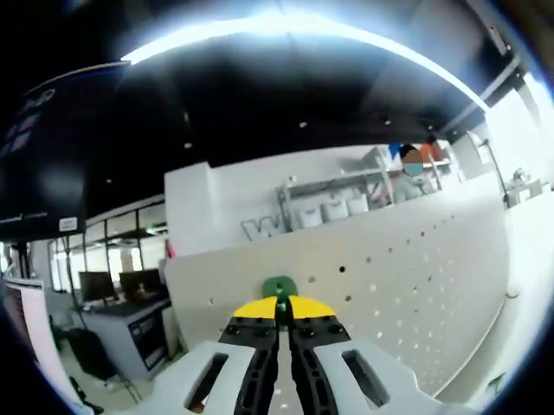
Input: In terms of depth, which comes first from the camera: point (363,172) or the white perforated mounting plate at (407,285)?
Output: the white perforated mounting plate at (407,285)
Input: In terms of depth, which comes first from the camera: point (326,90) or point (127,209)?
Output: point (326,90)
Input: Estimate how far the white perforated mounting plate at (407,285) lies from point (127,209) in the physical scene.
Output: about 4.28 m
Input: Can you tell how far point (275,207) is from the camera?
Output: about 2.63 m
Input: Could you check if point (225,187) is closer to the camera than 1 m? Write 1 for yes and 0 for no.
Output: 0
